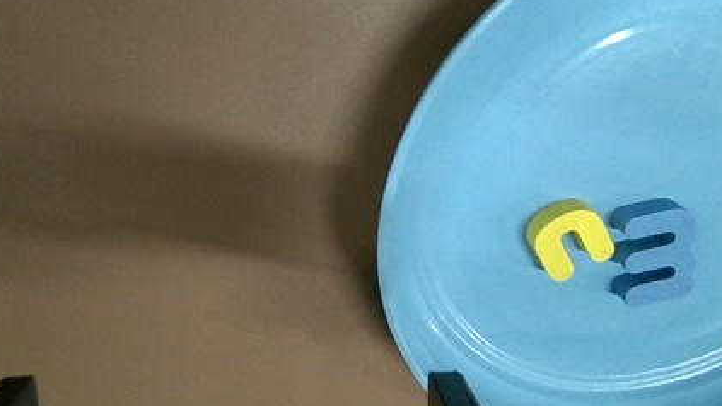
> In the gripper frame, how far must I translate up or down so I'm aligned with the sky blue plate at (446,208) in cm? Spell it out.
up by three centimetres
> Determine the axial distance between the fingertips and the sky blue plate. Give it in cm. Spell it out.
five centimetres
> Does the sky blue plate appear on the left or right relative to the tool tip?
right
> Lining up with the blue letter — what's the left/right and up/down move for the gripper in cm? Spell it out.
right by thirteen centimetres, then up by two centimetres
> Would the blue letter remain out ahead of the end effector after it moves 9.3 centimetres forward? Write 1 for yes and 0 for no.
0
